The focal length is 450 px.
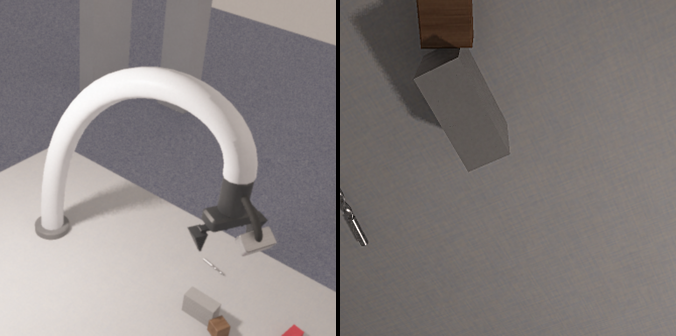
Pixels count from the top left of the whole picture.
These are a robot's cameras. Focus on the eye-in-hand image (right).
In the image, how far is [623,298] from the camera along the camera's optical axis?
1.537 feet

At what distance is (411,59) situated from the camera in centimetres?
33.4

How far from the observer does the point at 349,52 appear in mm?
330

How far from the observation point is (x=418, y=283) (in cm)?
44.9

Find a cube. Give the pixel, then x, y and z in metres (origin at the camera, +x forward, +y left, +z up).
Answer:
(445,17), at (0.287, 0.040, 0.097)

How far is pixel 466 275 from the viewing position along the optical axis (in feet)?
1.462

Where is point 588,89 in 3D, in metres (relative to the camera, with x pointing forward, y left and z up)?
(0.353, -0.063, 0.061)

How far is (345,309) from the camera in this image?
464mm

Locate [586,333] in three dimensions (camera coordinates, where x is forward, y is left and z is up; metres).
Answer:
(0.493, -0.084, -0.177)

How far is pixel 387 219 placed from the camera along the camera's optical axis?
40.8 cm

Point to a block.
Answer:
(463,106)

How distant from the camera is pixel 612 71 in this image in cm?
34.6
